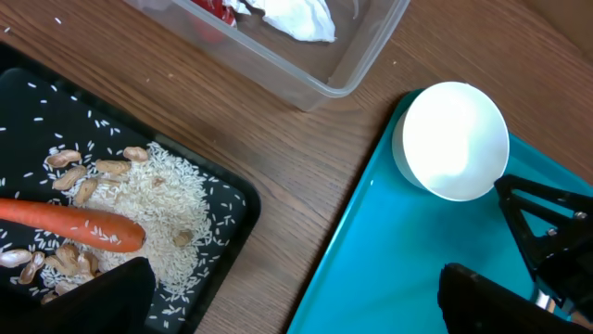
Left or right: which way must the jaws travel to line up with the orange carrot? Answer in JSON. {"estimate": "left"}
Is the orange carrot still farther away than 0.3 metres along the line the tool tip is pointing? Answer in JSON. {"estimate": false}
